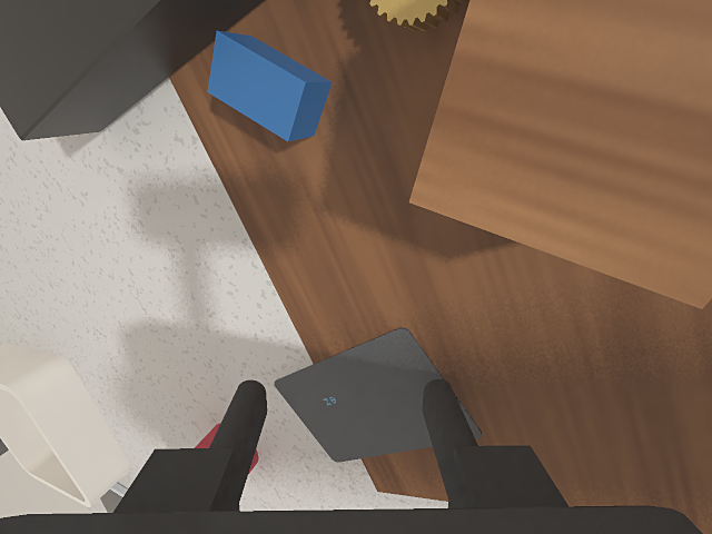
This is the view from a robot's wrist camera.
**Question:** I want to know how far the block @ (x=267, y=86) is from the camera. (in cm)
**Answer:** Roughly 10.2 cm.

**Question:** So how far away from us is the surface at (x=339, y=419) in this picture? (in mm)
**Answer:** 173 mm, roughly.

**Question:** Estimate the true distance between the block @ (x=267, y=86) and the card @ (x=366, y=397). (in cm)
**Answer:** Close to 12.5 cm.

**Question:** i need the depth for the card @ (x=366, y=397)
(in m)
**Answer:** It's 0.158 m away.

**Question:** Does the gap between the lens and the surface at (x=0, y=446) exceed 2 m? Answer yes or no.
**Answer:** No.

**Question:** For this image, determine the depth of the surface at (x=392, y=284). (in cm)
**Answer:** 13.0 cm, roughly.

